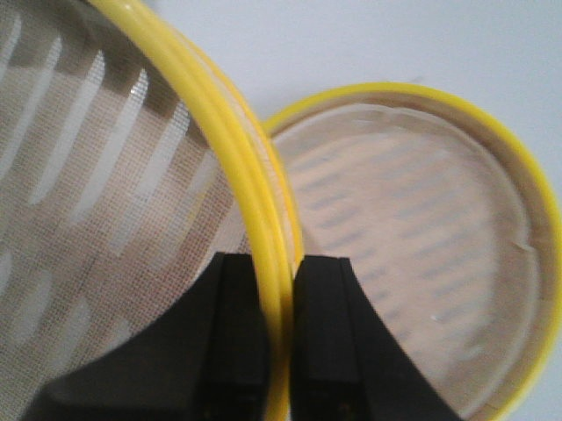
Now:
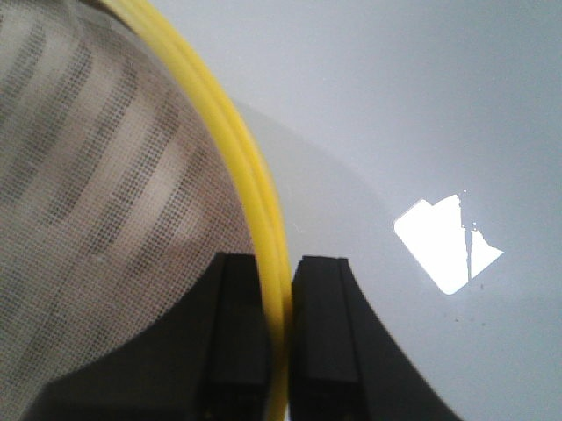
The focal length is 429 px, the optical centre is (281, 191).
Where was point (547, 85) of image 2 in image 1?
out of view
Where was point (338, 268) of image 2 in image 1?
on the gripper
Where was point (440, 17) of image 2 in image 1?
out of view
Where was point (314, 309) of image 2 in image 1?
on the gripper
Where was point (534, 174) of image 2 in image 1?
out of view
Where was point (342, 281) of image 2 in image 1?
on the gripper
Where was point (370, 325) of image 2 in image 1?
on the gripper
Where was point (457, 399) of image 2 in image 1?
out of view
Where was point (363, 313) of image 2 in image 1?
on the gripper
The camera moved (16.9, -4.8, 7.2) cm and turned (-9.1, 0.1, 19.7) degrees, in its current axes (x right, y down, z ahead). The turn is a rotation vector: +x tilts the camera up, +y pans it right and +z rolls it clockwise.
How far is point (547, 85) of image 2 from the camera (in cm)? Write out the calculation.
In image 1: out of view, so can't triangulate
Depth ≈ 24.4 cm
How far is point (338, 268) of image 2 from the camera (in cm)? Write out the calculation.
In image 1: it moves with the camera, so can't triangulate
Depth ≈ 10.8 cm
